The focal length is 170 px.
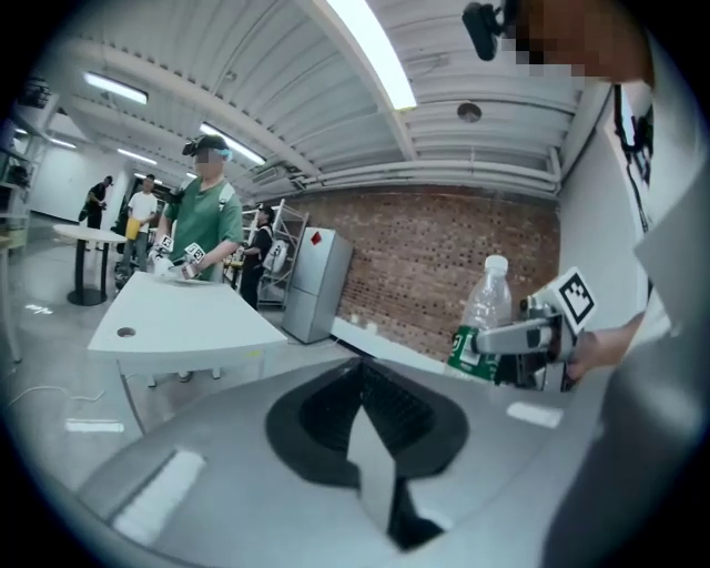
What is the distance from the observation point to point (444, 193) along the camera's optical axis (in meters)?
1.746

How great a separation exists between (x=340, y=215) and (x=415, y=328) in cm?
195.1

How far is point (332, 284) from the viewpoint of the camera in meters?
2.022

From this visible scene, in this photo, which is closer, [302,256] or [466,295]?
[466,295]

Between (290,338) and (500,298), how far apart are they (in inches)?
82.96

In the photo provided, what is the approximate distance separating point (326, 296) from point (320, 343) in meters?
0.617

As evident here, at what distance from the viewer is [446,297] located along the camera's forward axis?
5.388 ft

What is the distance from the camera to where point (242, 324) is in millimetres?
521

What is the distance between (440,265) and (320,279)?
1346 mm

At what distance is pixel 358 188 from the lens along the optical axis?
240.2cm

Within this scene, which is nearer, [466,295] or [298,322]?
[466,295]

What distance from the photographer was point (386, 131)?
152.6 cm

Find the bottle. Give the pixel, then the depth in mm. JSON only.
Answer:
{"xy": [486, 315], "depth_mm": 165}

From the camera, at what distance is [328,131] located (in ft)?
5.578

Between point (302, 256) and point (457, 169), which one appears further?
point (302, 256)

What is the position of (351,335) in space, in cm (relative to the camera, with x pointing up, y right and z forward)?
(-74.6, -9.6, 213.2)

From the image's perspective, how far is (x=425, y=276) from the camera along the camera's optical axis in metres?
1.784

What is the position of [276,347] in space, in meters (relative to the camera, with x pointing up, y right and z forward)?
(-0.229, -0.271, 0.500)
